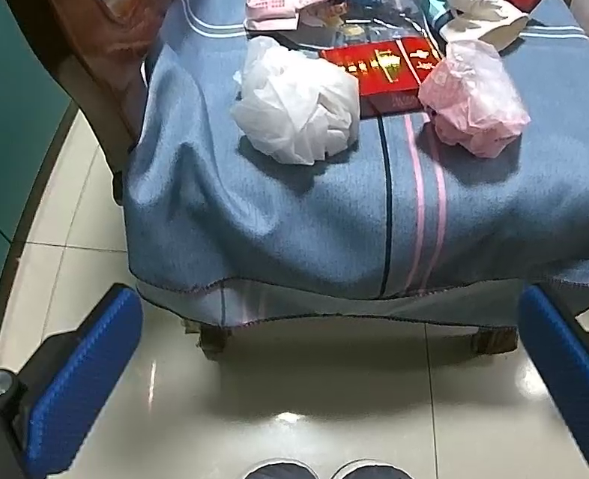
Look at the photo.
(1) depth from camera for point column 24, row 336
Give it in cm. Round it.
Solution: approximately 66 cm
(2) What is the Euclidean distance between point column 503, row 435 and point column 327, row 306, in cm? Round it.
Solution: approximately 42 cm
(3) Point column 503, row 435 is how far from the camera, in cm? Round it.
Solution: approximately 58 cm
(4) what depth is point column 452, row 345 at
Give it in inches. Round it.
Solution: approximately 26 in
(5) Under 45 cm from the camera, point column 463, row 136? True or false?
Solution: true
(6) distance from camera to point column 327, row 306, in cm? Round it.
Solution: approximately 37 cm
